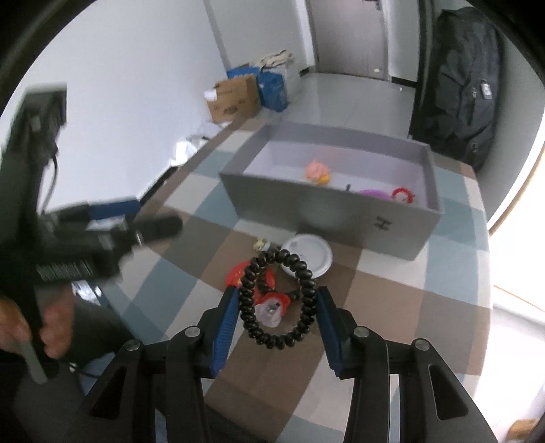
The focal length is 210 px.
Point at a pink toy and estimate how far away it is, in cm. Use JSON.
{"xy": [317, 172], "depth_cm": 21.4}
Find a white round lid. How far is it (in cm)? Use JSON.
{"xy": [312, 256], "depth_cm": 16.7}
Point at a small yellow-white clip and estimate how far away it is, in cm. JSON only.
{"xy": [261, 244], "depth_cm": 18.8}
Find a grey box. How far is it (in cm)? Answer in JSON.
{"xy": [327, 211], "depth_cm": 15.6}
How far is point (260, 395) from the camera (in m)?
0.12
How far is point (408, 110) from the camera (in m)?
1.15
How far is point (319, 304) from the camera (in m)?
0.10
